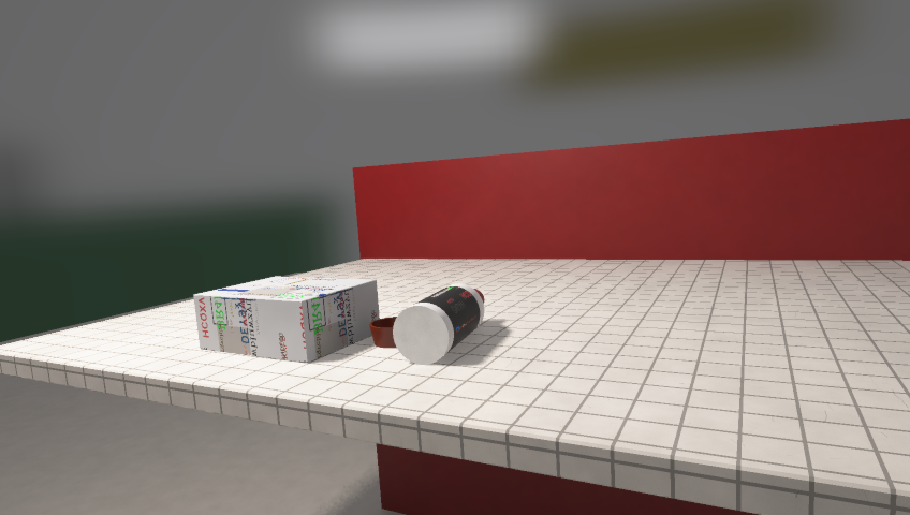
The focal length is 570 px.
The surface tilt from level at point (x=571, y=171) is 90°.
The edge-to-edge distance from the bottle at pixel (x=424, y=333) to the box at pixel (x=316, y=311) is 7.7 cm.
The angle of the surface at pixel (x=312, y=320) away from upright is 0°.
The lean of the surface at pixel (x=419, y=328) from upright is 0°.
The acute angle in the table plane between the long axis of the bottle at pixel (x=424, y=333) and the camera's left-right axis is 70°.
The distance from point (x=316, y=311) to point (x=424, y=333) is 13.3 cm.
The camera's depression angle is 7°.
